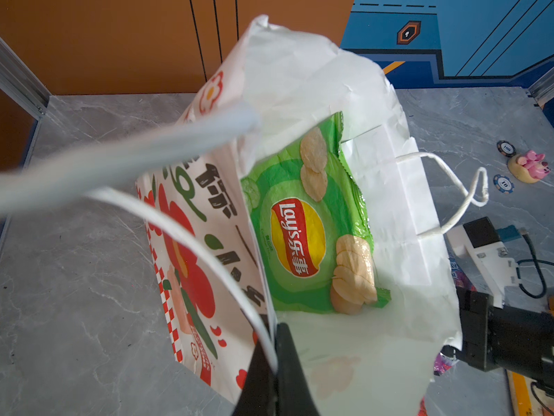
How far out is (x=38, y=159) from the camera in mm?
412

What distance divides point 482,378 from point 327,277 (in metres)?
0.342

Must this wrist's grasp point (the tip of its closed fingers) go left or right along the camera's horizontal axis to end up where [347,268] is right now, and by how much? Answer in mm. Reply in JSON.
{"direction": "right", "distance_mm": 64}

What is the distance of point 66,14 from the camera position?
36.1 cm

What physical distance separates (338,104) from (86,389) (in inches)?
17.23

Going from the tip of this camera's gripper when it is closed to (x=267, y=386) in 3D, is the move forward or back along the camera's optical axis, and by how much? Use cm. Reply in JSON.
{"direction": "back", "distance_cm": 3.1}

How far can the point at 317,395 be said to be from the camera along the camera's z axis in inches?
5.32

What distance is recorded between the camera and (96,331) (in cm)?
32.8

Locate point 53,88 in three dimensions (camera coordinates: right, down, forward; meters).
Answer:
(-0.456, -0.228, 0.467)

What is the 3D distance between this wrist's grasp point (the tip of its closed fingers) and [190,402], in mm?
308

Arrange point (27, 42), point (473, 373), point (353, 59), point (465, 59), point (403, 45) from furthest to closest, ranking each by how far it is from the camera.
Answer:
point (465, 59)
point (403, 45)
point (27, 42)
point (473, 373)
point (353, 59)

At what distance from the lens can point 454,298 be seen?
189 mm

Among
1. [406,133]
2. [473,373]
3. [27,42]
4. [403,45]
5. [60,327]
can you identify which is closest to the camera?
[406,133]

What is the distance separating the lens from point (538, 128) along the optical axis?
0.552 m

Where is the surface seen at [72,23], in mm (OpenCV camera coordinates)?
(-334, -282, 374)

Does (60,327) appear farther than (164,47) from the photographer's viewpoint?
No

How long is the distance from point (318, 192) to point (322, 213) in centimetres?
1.8

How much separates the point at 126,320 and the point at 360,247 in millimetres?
339

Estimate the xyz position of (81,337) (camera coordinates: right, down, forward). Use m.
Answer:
(-0.272, 0.168, 0.324)

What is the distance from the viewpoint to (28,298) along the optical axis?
0.335 m

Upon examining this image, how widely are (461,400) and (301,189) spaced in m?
0.385

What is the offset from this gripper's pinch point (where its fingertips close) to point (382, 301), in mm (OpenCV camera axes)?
(94, 27, 112)

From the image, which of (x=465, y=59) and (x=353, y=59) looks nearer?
(x=353, y=59)

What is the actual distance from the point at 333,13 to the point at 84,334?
0.621 meters

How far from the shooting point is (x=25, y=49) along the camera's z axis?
399mm

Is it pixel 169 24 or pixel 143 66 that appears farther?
pixel 143 66

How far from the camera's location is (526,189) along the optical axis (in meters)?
0.484
